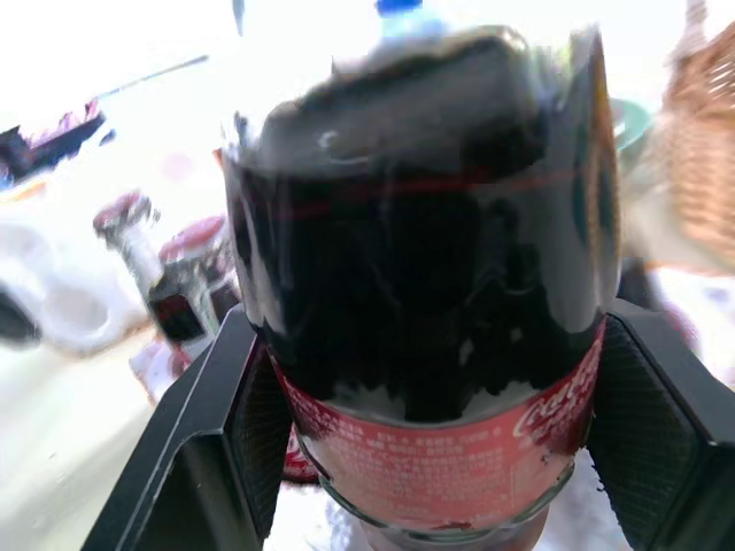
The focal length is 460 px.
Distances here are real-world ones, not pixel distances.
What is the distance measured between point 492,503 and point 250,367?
3.9 cm

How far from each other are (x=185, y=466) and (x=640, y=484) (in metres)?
0.062

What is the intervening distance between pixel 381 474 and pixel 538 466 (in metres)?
0.022

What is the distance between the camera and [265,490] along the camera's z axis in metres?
0.067

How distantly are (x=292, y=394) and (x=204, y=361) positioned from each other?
0.015 m

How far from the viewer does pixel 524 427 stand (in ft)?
0.189

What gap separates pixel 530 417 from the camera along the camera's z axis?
2.25 inches

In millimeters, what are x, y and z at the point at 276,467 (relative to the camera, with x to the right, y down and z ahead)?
(-13, 30, 70)

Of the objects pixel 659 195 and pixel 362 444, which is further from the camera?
pixel 659 195

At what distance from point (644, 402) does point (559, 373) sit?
0.018m

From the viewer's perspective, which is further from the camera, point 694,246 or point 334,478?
point 694,246

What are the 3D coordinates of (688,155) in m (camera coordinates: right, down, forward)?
(0.223, -0.082, 0.307)

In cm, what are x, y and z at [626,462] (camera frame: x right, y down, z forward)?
(3.9, 2.7, 6.6)

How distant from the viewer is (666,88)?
0.304m

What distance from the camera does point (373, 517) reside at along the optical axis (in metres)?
0.068

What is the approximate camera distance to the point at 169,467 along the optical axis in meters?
0.054

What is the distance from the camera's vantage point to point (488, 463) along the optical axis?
0.190 ft

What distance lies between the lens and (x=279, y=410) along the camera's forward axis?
71 mm

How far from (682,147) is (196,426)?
36.6 cm

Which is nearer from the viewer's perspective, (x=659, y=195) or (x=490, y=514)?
(x=490, y=514)

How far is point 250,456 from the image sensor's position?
0.063m
